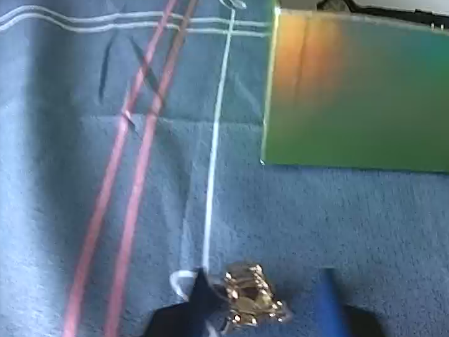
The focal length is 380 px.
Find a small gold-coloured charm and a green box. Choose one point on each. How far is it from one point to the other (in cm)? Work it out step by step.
Small gold-coloured charm: pixel (253, 301), depth ~ 11.8 cm
Green box: pixel (363, 91), depth ~ 12.6 cm
Difference in the image plane ~ 7.9 cm
Depth difference = 12.6 - 11.8 = 0.8 cm
Distance = sqrt(difference in the image plane**2 + depth difference**2) = sqrt(7.9**2 + 0.8**2) = 7.9 cm
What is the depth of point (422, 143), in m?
0.15
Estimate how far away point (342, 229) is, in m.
0.15
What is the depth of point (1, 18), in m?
0.24
